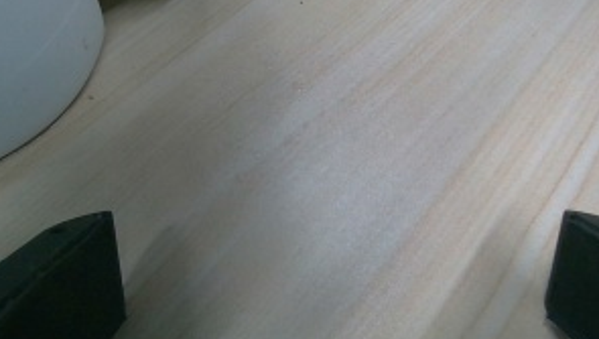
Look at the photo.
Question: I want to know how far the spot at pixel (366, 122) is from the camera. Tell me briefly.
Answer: Roughly 12.2cm from the viewpoint.

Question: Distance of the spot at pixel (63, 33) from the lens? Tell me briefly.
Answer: Close to 11.1cm.

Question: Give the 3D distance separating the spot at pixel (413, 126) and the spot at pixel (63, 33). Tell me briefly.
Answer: About 9.3cm apart.

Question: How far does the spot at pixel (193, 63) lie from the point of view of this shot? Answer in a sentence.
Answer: It's roughly 13.2cm from the lens.

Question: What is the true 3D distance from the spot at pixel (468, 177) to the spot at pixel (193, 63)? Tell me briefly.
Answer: Straight line: 8.4cm.

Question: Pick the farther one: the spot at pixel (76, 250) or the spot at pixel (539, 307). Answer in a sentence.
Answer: The spot at pixel (539, 307) is the more distant one.

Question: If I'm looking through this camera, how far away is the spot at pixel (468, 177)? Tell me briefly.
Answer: About 11.4cm from the camera.

